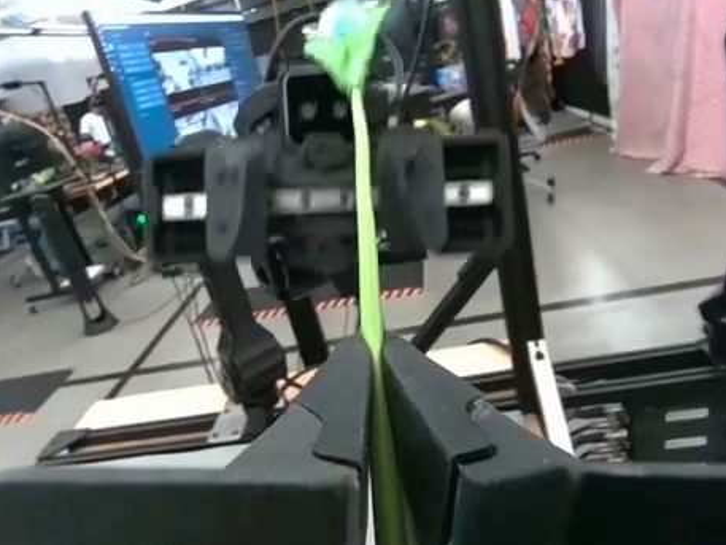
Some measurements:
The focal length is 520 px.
From the lens, the point at (24,167) is about 4.19 metres away.
From the lens, the point at (342,391) is about 0.08 metres away.
From the lens, the point at (637,50) is about 4.11 metres away.
From the lens, the point at (531,11) is about 4.77 metres away.
From the lens, the point at (567,226) is about 3.56 metres away.
